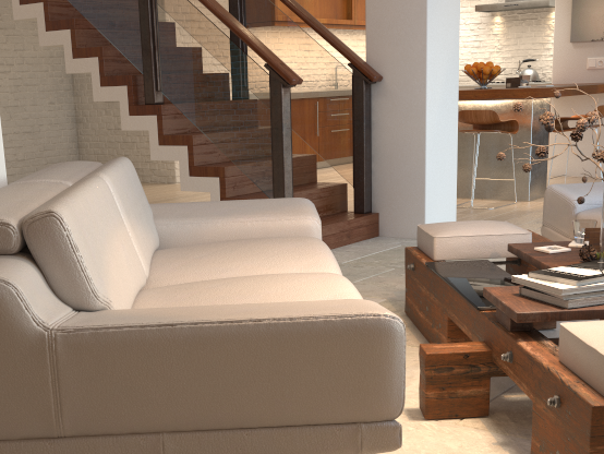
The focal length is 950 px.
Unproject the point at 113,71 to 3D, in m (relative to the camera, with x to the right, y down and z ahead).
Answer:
(-1.26, -1.03, 6.49)

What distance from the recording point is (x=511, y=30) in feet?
43.0

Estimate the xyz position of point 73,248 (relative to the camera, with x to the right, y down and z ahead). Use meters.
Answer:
(-0.55, 0.05, 2.27)

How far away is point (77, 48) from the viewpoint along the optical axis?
654 centimetres

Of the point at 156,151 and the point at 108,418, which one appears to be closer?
the point at 108,418

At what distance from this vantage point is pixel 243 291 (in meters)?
2.78

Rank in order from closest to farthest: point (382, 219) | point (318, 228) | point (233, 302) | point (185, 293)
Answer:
point (233, 302) → point (185, 293) → point (318, 228) → point (382, 219)

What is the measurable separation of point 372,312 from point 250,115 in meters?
3.84

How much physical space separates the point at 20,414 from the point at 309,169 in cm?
475

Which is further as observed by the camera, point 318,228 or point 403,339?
point 318,228

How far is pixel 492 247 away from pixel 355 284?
1188 mm

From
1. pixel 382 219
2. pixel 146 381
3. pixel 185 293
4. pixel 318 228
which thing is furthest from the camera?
pixel 382 219

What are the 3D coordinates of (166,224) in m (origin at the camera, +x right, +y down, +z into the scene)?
(-0.56, -0.01, 3.96)

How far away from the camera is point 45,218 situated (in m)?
2.25

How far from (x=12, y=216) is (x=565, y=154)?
8.49 m

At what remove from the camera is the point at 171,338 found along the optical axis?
6.72ft

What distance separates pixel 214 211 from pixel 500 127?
14.5 feet

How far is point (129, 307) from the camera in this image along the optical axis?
103 inches

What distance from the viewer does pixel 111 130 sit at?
11084mm

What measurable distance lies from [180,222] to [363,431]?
2.02m

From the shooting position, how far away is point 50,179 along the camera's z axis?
3161 mm

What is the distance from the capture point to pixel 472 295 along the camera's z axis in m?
3.19

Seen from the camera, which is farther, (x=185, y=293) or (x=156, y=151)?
(x=156, y=151)
